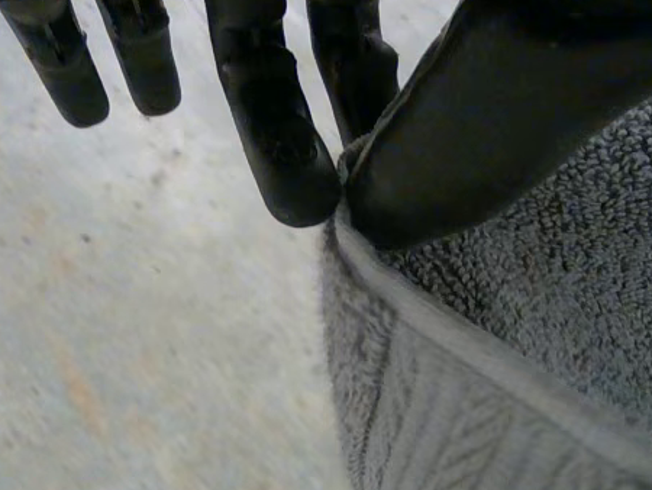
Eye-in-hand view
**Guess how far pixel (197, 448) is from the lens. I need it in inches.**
21.4 in

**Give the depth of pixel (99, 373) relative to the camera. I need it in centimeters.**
56.3 cm

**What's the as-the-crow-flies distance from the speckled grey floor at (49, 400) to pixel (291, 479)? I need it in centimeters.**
24.9 cm

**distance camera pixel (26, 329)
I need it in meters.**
0.574 m

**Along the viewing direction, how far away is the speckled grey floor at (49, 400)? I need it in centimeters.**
54.8 cm

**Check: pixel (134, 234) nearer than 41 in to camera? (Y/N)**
Y

